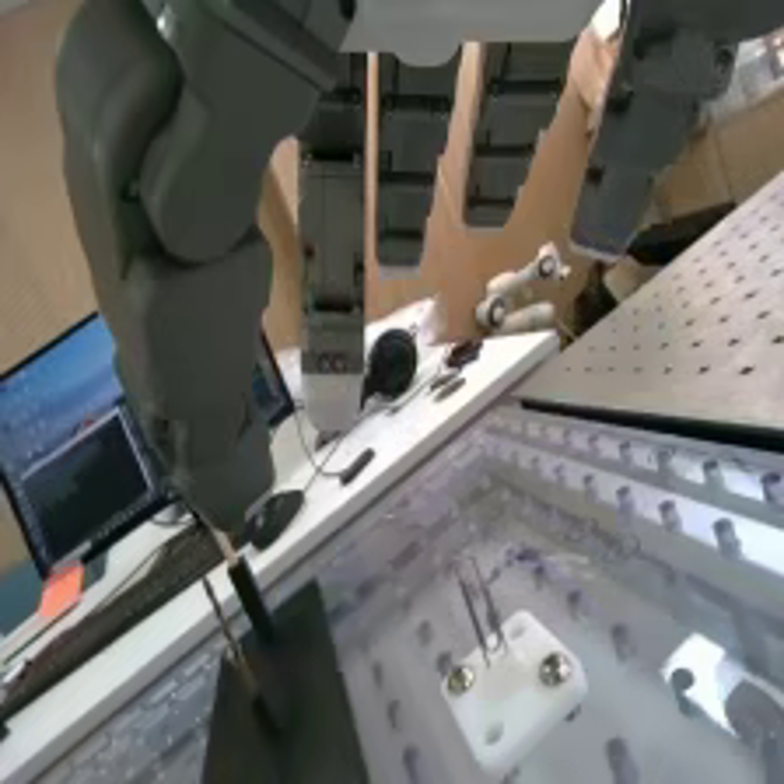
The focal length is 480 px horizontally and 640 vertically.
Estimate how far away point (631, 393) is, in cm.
29.1
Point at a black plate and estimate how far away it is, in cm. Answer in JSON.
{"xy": [299, 691], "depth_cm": 22.4}
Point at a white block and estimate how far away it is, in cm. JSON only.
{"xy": [516, 687], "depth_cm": 15.6}
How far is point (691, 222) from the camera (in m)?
2.347
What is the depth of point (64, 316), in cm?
233.9
